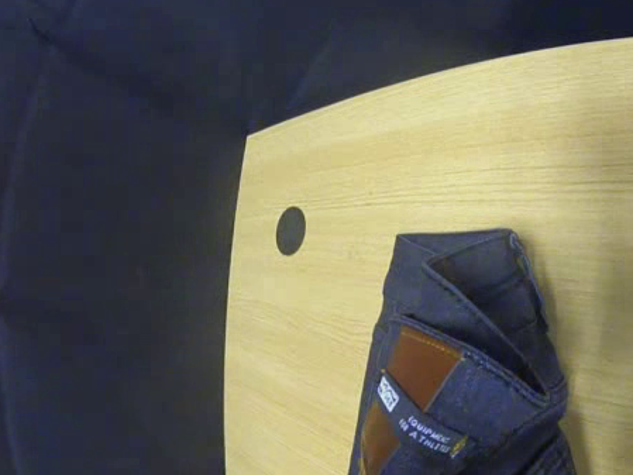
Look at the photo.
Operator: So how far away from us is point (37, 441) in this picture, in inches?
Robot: It's about 15.7 inches away.
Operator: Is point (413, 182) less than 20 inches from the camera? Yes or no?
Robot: Yes
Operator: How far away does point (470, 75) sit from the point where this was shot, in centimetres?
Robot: Roughly 33.9 centimetres from the viewpoint.
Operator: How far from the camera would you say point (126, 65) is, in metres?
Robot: 0.466 metres from the camera.
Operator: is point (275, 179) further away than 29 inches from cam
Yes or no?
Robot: No
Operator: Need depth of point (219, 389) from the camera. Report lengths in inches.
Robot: Estimated at 22.0 inches.
